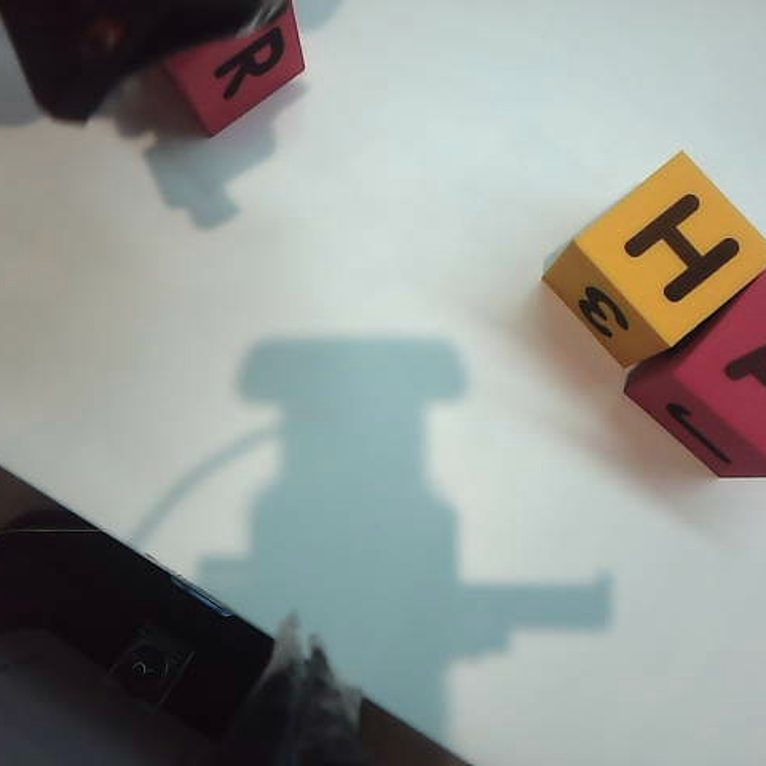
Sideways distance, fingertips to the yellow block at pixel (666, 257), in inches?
right 4.2 inches
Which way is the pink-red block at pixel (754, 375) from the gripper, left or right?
right
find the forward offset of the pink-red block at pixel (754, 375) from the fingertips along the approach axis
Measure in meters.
0.148 meters
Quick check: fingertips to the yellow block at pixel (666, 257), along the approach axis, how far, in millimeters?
174 millimeters
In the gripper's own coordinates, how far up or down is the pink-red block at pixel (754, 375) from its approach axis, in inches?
down 1.7 inches
